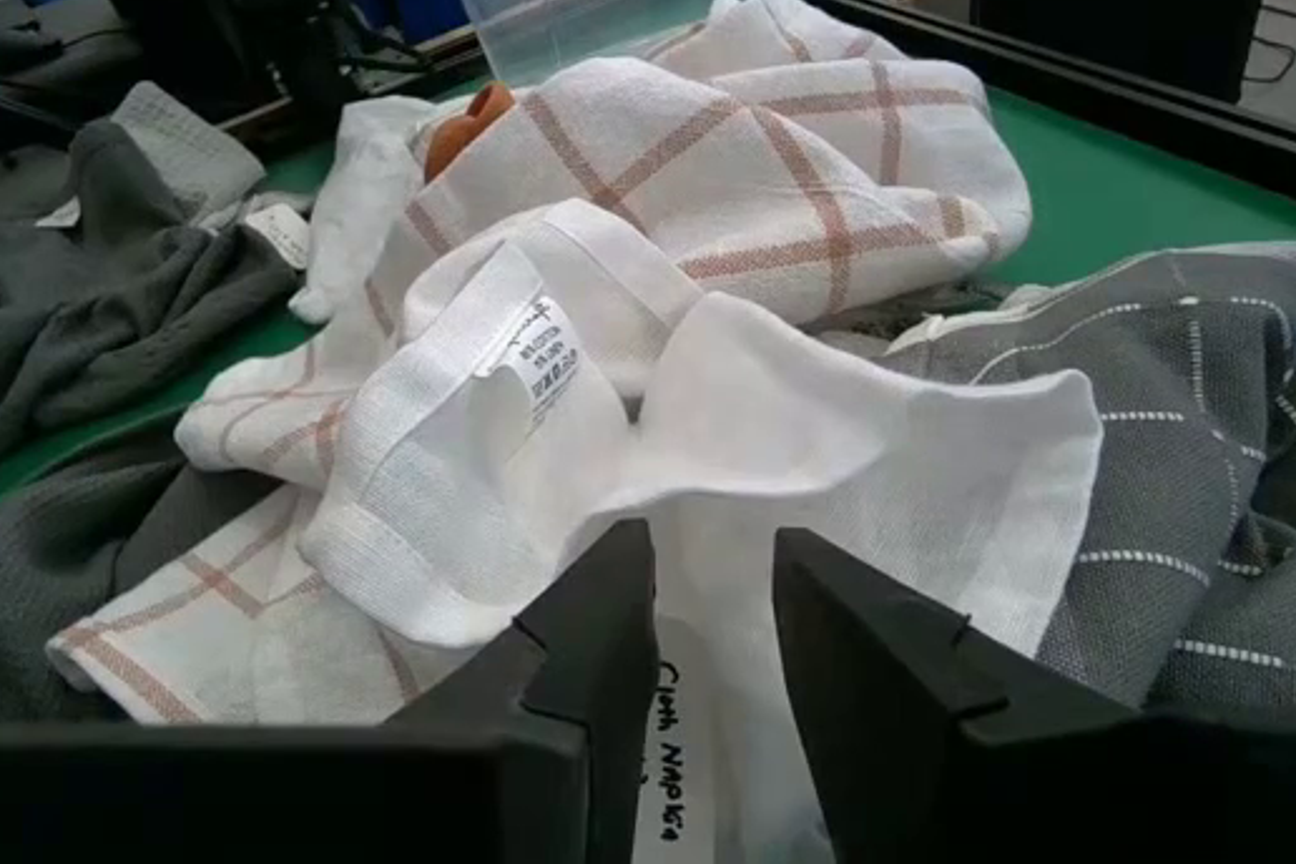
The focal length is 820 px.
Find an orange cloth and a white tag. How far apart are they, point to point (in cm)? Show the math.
Orange cloth: at (455, 134), depth ≈ 28.1 cm
White tag: at (277, 222), depth ≈ 52.1 cm
Offset in the image plane ≈ 17.2 cm
Depth offset = 52.1 - 28.1 = 24.0 cm
Distance = sqrt(offset in the image plane^2 + depth offset^2) = sqrt(17.2^2 + 24.0^2) = 29.5 cm
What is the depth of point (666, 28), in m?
0.52
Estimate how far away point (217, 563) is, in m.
0.30
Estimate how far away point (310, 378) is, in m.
0.34
